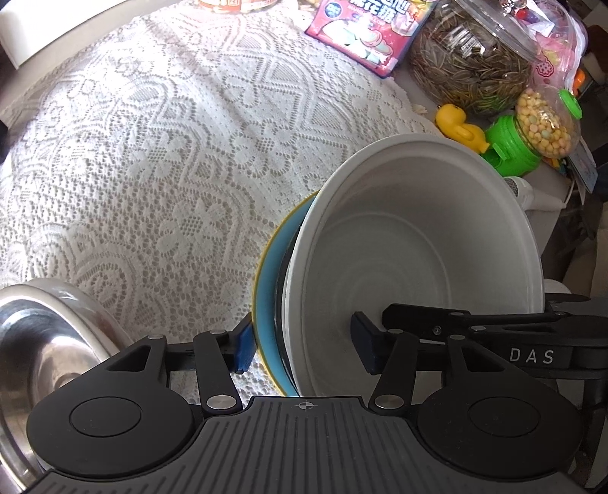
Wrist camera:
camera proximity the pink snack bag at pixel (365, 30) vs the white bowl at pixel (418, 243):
the white bowl
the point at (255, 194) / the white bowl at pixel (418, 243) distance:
131 mm
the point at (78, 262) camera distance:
182 mm
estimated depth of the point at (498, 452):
37 mm
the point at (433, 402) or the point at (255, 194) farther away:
the point at (255, 194)
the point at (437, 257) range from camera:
157 mm
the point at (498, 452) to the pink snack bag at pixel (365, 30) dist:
369 mm
